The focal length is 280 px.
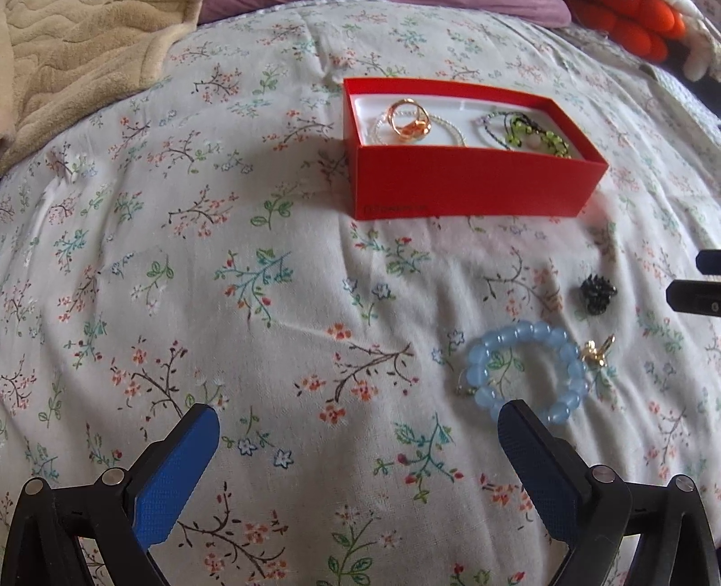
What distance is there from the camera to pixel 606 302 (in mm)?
173

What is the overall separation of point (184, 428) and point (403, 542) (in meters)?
0.105

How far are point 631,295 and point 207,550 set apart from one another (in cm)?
30.8

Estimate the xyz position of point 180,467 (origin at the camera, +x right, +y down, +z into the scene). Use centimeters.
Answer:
(-5.2, 4.8, 7.6)

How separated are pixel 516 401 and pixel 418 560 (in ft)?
0.289

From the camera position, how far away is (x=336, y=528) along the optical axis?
121mm

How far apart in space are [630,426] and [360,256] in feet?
0.651

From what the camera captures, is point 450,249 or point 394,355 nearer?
point 394,355

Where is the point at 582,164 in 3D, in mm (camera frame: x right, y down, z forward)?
(148, -92, 170)

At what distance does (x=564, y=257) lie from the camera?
0.635 feet

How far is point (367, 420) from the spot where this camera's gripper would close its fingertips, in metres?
0.026

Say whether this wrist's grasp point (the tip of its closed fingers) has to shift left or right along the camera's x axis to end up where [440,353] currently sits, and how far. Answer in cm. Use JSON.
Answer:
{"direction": "right", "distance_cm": 4.1}

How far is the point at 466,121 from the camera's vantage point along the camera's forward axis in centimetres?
21.1

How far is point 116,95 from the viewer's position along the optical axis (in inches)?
10.25

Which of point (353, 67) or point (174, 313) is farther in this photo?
point (353, 67)

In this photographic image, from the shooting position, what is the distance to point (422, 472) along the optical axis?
135 millimetres

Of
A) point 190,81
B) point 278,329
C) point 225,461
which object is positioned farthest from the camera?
point 190,81

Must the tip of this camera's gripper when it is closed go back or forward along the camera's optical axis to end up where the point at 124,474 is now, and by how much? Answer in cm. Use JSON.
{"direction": "back", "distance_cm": 7.0}

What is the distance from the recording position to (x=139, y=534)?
0.048 metres

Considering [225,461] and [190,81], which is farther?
[190,81]

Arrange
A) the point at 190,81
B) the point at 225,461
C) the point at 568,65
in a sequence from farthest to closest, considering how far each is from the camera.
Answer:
the point at 568,65 → the point at 190,81 → the point at 225,461

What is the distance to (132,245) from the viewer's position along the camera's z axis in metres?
0.198

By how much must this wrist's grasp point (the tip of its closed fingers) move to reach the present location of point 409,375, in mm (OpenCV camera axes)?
(24, 1, 29)

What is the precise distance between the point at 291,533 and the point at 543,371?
0.154 meters

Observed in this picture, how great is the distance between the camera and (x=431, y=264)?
0.186 meters

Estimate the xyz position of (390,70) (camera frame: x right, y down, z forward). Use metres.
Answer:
(0.032, -0.250, 0.290)

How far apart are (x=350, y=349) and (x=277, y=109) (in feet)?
0.763
